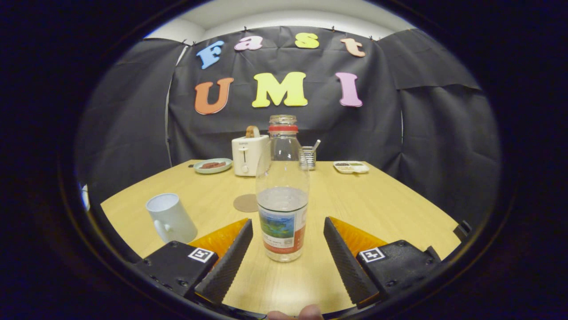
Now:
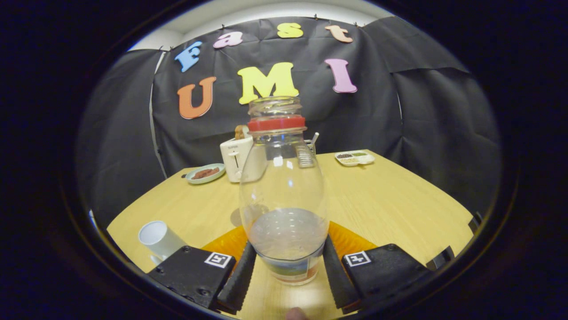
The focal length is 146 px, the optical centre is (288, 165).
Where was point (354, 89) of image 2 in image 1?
[359, 103]
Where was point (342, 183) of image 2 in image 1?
[335, 186]
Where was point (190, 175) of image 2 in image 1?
[197, 165]
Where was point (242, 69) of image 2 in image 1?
[259, 74]
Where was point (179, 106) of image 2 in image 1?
[195, 100]
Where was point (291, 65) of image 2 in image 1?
[304, 75]
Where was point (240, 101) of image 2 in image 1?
[253, 104]
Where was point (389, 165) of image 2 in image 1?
[382, 176]
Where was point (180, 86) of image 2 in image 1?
[199, 82]
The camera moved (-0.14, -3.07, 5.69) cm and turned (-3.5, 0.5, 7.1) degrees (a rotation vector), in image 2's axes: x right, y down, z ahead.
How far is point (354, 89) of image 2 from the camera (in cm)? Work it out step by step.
Same point in image 1: (359, 103)
Lens distortion: too large to triangulate
Depth ≈ 67.0 cm
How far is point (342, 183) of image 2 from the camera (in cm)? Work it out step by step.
Same point in image 1: (335, 186)
Lens distortion: small
Corrected for the turn = (335, 186) rotated by (3.5, -0.5, -7.1) degrees = (335, 171)
Disparity in y = 171 − 183 = -12 px
Pixels from centre = 171 − 165 = 6 px
Depth = (focal length × move down − pixels from centre × move ahead) ÷ disparity = (146 × (-3.07) − 6 × 5.69) ÷ (-12) = (-448.22 − 34.14) ÷ (-12) = -482.36 ÷ (-12) = 40.2 cm
